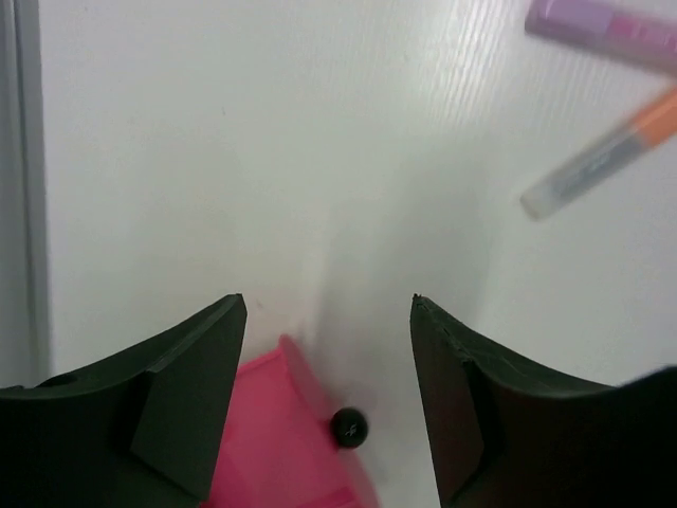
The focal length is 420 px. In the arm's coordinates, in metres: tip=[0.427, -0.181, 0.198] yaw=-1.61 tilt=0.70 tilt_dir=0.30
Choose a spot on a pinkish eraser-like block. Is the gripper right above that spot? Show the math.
Pinkish eraser-like block: at (636, 37)
Going straight down, the gripper lands at: (397, 227)
Error right in the image: about 0.144 m
Error up in the image: about 0.122 m
Image right, in the arm's axes = (cos(yaw), sin(yaw)) = (cos(-1.61), sin(-1.61)) = (-0.039, -0.999)
Image up, in the arm's axes = (-sin(yaw), cos(yaw)) = (0.999, -0.039)
Move = error right * image right + error up * image up = 0.144 * (-0.039, -0.999) + 0.122 * (0.999, -0.039) = (0.116, -0.149) m
New position = tip + move = (0.427, -0.181) + (0.116, -0.149) = (0.543, -0.330) m
Distance to move = sqrt(0.116^2 + (-0.149)^2) = 0.189 m
Lined up (within 0.02 m)? 0.189 >= 0.02, so no
